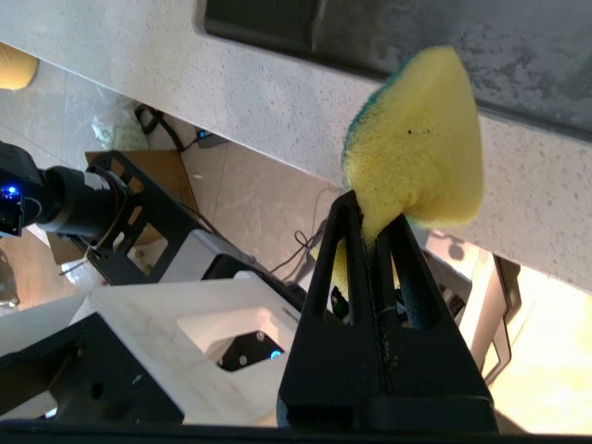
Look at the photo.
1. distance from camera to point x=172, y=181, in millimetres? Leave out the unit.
1688
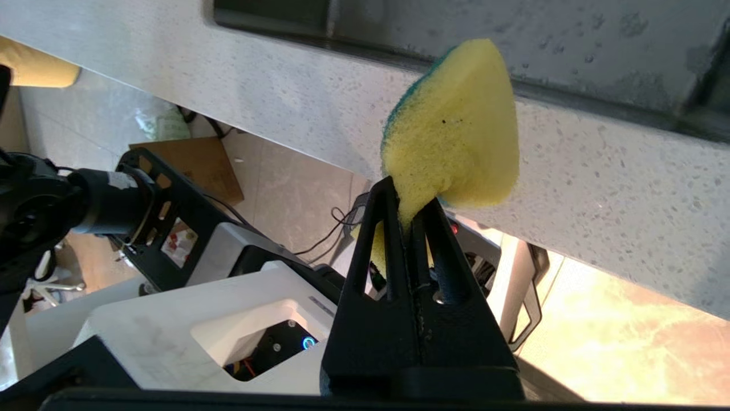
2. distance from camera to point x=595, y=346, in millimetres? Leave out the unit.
1075
